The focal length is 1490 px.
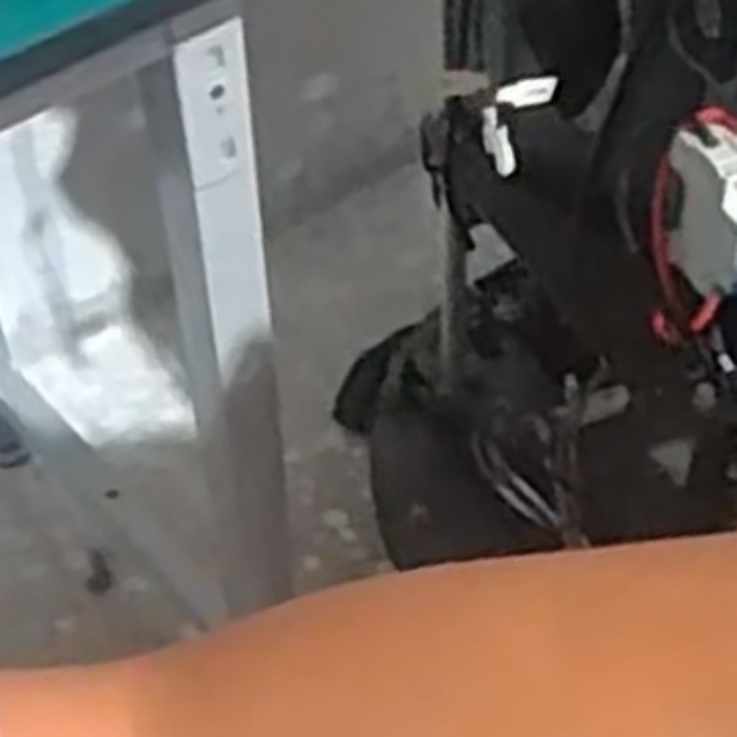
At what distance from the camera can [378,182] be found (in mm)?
1641

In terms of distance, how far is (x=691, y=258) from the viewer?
816 millimetres

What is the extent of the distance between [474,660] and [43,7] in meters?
0.376

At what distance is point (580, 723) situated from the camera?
0.892 feet

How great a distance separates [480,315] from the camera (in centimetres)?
127.8

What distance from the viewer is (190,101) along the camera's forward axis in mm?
722

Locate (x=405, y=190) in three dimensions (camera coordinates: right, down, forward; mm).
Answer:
(38, -187, 1630)

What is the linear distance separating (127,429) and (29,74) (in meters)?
0.902

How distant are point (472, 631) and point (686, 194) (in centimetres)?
55.7

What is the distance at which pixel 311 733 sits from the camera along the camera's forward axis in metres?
0.301

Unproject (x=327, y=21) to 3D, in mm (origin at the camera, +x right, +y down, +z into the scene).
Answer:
(-41, -331, 1486)

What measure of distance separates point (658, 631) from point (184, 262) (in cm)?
121.9

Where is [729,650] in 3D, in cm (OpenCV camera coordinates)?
(6.3, 4.9, 25.9)

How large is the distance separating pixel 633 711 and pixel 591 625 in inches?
0.82

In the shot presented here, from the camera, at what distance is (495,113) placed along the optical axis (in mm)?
814

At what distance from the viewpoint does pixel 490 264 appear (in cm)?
127.2

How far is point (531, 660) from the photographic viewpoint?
0.930ft
